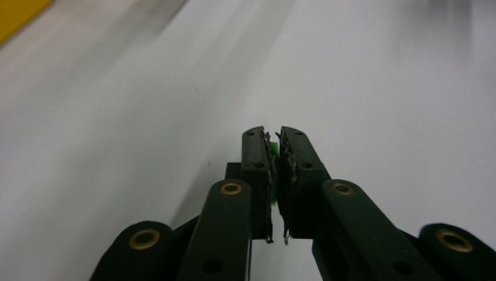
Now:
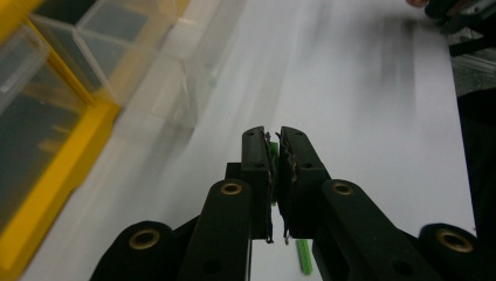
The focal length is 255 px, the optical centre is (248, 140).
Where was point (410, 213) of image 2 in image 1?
[462, 171]
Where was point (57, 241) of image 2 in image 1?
out of view
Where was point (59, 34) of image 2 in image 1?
out of view
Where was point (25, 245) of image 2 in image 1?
out of view
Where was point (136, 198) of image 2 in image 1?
[66, 87]
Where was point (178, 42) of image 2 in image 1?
out of view
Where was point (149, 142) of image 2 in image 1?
[103, 23]
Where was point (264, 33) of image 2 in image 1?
out of view
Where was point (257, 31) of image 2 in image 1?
out of view
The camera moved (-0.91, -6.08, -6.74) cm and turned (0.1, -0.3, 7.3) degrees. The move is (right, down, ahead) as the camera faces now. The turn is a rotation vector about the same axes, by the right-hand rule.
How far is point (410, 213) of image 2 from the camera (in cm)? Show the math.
In image 1: (462, 171)
Lens distortion: small
Without the rotation = (462, 171) rotated by (-0.1, 0.3, -7.3) degrees = (467, 144)
Disparity in y = 144 - 213 = -69 px
Pixels from centre = 144 - 140 = 4 px
Depth = (focal length × move down - pixels from centre × move ahead) / disparity = (255 × (-6.08) - 4 × (-6.74)) / (-69) = (-1550.4 - (-26.96)) / (-69) = -1523.44 / (-69) = 22.1 cm
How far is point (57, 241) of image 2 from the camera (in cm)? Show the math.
In image 1: out of view, so can't triangulate
Depth ≈ 18.2 cm
